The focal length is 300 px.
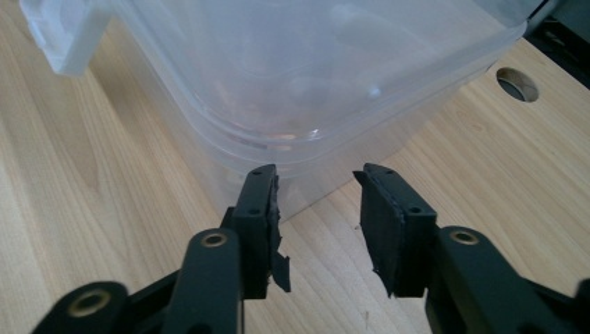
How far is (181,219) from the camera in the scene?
0.19m

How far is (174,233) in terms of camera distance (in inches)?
7.26

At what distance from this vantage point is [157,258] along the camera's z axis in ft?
0.58

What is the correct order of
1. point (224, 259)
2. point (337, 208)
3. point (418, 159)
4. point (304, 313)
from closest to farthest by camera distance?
point (224, 259) → point (304, 313) → point (337, 208) → point (418, 159)

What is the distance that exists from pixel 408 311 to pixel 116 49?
11.46 inches

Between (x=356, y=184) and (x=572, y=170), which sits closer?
(x=356, y=184)

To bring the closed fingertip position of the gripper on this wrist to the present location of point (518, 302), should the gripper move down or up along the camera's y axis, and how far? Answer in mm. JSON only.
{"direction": "down", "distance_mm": 16}

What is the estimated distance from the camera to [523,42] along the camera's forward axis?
367 millimetres

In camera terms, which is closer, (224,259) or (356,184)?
(224,259)

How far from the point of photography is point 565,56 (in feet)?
5.09

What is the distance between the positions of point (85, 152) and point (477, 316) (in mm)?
227

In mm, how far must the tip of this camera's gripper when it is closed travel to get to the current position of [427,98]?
78

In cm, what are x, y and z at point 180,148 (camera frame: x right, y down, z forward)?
(-8.0, -1.3, 21.1)

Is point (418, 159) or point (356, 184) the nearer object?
point (356, 184)

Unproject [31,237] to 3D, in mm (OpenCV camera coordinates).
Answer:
(-148, 39, 169)

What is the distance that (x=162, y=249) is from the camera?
0.18 metres

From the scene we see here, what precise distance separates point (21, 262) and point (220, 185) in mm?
113

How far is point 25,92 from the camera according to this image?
0.21 metres

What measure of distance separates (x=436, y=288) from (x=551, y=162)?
0.29 metres

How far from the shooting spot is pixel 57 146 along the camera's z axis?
196 millimetres

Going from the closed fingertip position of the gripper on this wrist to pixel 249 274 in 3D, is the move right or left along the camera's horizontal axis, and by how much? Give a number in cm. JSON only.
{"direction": "left", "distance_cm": 2.0}

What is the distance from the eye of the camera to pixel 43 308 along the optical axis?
0.15 m

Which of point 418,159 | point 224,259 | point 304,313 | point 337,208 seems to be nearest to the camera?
point 224,259

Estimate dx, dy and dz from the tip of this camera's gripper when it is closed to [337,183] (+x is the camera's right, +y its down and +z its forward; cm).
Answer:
(2.1, 0.5, 9.8)

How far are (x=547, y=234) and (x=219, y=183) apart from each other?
25.4cm

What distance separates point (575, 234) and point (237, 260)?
30.0 cm

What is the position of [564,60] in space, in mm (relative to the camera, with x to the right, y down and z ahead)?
(1377, -544, 1535)
